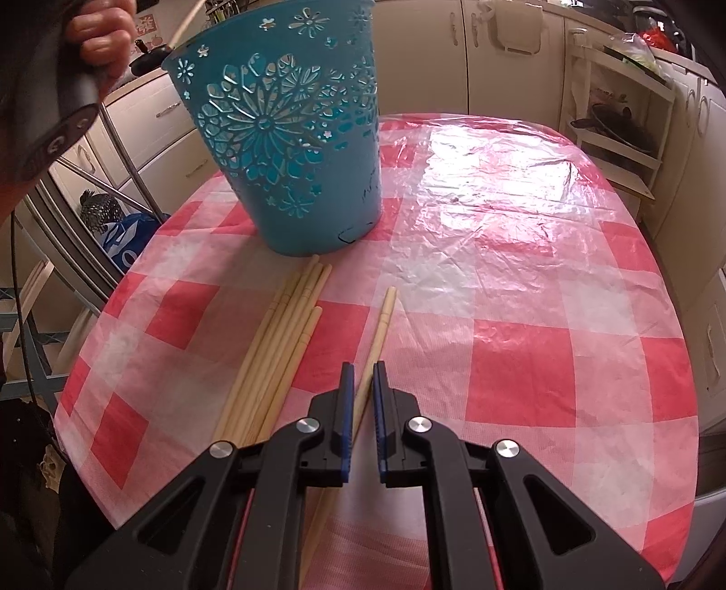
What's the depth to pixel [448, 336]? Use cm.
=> ~13.6 cm
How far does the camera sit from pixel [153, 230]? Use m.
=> ~0.582 m
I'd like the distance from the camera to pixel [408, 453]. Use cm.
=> ~6.8 cm
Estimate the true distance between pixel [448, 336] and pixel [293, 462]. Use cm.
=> ~10.0 cm
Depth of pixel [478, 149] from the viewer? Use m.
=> ~0.258 m
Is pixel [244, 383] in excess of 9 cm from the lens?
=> yep
